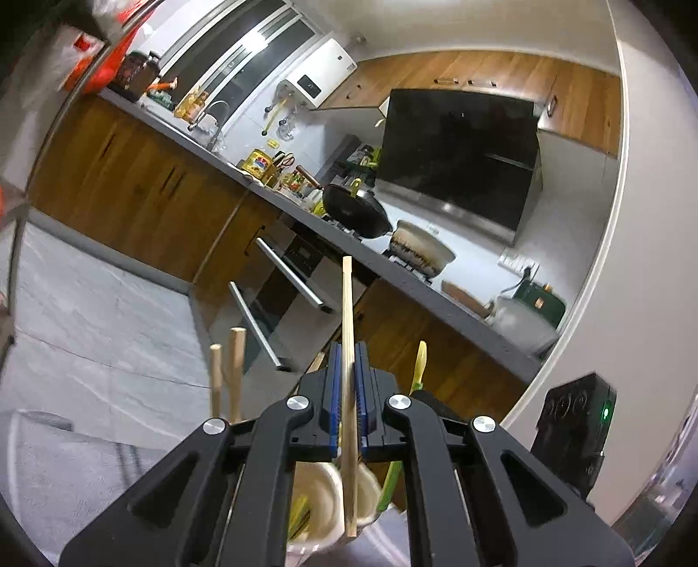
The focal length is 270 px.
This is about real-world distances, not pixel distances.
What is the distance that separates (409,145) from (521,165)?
613 mm

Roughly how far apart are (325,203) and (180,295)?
100.9cm

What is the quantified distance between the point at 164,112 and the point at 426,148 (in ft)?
5.450

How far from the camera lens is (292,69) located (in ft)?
4.863

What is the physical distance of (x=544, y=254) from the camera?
87.9cm

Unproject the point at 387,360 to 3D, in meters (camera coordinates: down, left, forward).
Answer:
(0.160, -0.091, 0.562)

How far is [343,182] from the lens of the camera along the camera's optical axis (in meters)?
1.684

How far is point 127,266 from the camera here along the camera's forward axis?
43.57 inches

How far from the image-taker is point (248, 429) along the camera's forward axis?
7.1 centimetres

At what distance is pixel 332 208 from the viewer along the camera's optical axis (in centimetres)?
113.5

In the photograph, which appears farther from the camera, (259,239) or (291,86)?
(291,86)

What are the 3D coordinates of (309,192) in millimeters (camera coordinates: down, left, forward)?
(-644, 246, 1765)

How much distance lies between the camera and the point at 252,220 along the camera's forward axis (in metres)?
1.183

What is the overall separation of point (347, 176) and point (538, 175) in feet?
3.961

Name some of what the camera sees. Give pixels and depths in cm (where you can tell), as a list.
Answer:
- white cup (324, 498): 12.0 cm
- wooden chopstick (347, 314)

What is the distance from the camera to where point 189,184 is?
113.9 centimetres

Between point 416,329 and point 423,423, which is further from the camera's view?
point 416,329

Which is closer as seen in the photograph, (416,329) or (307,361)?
(416,329)
